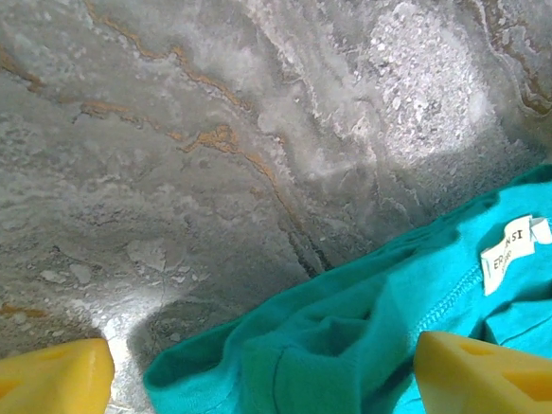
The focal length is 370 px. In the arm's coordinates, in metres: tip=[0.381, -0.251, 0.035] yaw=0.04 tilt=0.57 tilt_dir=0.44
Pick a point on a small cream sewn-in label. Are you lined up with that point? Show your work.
Small cream sewn-in label: at (524, 232)
Spot straight below the gripper: (258, 354)
Offset right in the picture ≈ 0.114 m
Offset up in the picture ≈ 0.015 m
Picture right, in the arm's axes = (cos(yaw), sin(yaw)) = (cos(0.04), sin(0.04)) = (0.999, 0.040)
Picture up, in the arm's axes = (-sin(yaw), cos(yaw)) = (-0.040, 0.999)
Move = offset right × picture right + offset up × picture up = 0.114 × (0.999, 0.040) + 0.015 × (-0.040, 0.999) = (0.113, 0.020) m
Goal = tip + move = (0.381, -0.251) + (0.113, 0.020) = (0.494, -0.231) m
Distance to move = √(0.113² + 0.020²) = 0.115 m
Lined up (within 0.02 m)? 0.115 ≥ 0.02, so no
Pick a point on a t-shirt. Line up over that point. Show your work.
T-shirt: at (312, 366)
Spot straight below the gripper: (258, 354)
Offset right in the picture ≈ 0.002 m
Offset up in the picture ≈ 0.006 m, after correcting for the viewing angle (in raw pixels, the point is below the landing spot)
Picture right, in the arm's axes = (cos(yaw), sin(yaw)) = (cos(0.04), sin(0.04)) = (0.999, 0.040)
Picture up, in the arm's axes = (-sin(yaw), cos(yaw)) = (-0.040, 0.999)
Move = offset right × picture right + offset up × picture up = 0.002 × (0.999, 0.040) + 0.006 × (-0.040, 0.999) = (0.002, 0.006) m
Goal = tip + move = (0.381, -0.251) + (0.002, 0.006) = (0.383, -0.245) m
Distance to move = √(0.002² + 0.006²) = 0.006 m
Lined up before moving (within 0.02 m)? 0.006 < 0.02, so yes
